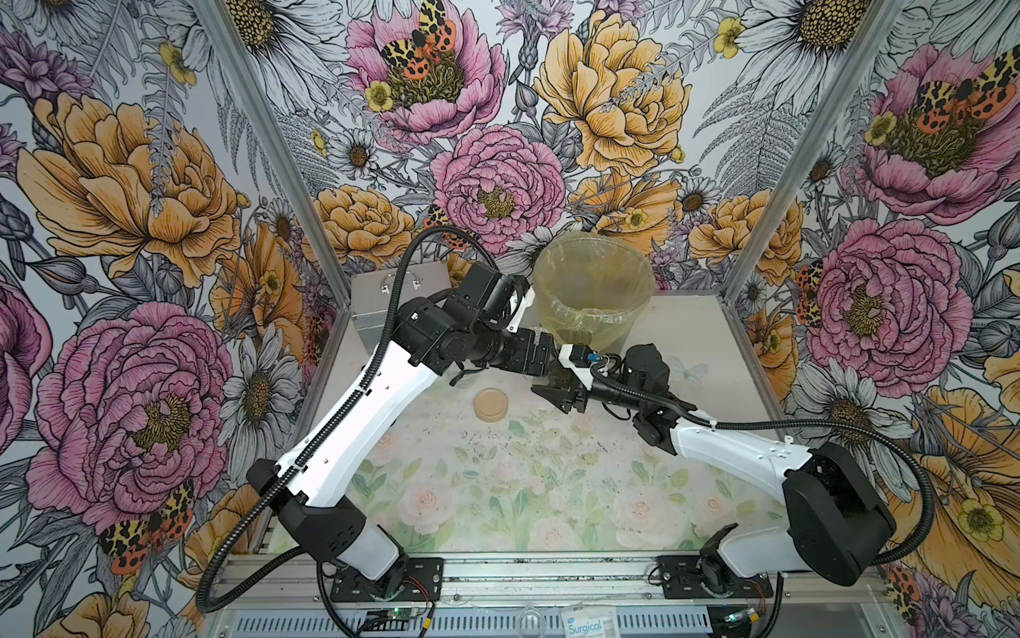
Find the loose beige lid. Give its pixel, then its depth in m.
(490, 404), 0.996 m
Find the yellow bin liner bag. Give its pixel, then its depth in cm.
(592, 286), 102.3 cm
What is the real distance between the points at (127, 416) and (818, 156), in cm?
137.5
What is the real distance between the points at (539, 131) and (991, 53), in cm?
71.5
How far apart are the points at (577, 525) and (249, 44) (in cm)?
113.7
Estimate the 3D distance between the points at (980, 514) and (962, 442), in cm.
10.3
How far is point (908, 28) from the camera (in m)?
0.70
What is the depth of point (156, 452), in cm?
62.6
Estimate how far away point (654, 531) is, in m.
0.81
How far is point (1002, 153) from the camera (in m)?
0.57
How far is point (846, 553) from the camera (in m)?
0.42
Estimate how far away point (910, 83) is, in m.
0.70
